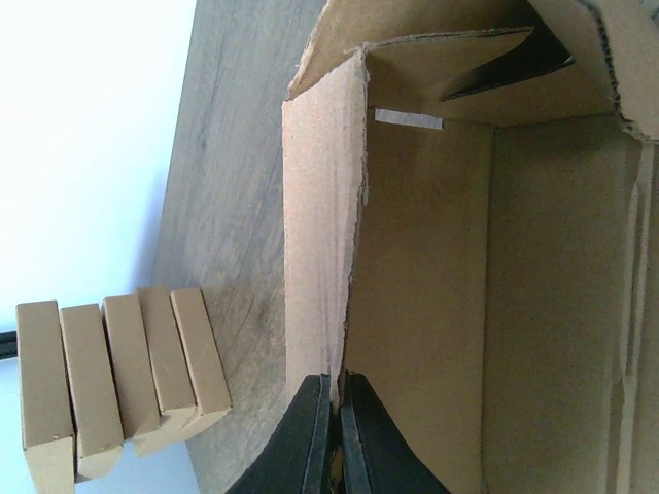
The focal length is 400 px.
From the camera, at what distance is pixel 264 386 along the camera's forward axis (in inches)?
13.36

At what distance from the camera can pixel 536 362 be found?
6.13 inches

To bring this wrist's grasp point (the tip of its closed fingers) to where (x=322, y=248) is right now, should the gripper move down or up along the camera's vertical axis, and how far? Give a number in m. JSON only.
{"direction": "up", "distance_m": 0.035}

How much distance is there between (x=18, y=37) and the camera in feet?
1.232

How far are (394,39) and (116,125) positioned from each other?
48.0 centimetres

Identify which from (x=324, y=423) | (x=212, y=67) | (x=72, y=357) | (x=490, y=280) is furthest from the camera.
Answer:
(x=212, y=67)

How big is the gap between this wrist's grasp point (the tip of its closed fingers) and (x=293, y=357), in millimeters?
23

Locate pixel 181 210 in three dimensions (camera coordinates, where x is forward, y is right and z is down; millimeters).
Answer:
(484, -183, -48)

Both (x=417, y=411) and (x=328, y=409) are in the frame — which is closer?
(x=328, y=409)

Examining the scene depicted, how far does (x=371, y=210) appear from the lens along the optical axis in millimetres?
133

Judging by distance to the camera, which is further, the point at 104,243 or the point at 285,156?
the point at 104,243

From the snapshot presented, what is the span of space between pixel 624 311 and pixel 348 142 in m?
0.116

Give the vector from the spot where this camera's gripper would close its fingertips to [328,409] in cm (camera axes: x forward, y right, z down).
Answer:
(-2.1, -0.1, -0.5)

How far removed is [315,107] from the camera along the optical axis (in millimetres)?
89

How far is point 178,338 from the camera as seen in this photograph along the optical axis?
16.06 inches

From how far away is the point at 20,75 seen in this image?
39.6 centimetres

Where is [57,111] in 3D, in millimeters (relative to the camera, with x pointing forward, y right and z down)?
(434, -301, -151)

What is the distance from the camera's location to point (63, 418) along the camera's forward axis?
0.322 metres

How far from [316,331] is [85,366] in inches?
13.45

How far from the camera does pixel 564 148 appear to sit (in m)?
0.140

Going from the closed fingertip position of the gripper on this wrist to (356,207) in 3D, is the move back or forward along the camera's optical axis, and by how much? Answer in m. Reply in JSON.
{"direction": "back", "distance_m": 0.023}

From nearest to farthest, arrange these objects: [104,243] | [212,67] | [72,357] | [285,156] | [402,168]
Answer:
1. [285,156]
2. [402,168]
3. [72,357]
4. [212,67]
5. [104,243]

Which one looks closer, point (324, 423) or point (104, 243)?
point (324, 423)

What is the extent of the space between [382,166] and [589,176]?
0.070 metres

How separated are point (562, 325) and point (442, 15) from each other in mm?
114

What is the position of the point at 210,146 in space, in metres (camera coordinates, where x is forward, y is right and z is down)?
(0.394, -0.121, -0.102)

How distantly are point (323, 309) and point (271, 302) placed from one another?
9.17 inches
